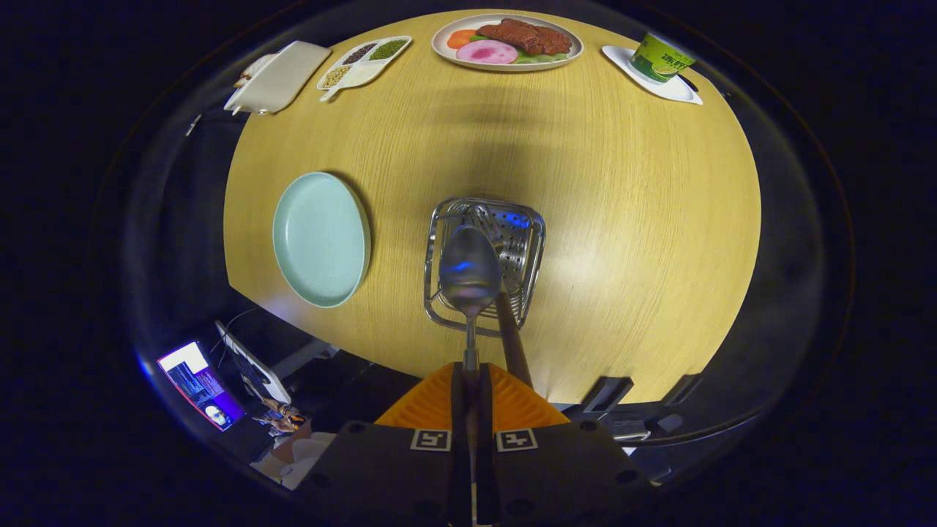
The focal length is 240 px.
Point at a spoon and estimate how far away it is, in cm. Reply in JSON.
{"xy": [470, 277], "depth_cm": 14.5}
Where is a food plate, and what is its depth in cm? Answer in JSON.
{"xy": [320, 218], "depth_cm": 28.7}
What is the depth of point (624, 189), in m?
0.202
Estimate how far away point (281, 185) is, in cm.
29.6
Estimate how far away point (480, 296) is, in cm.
14.7
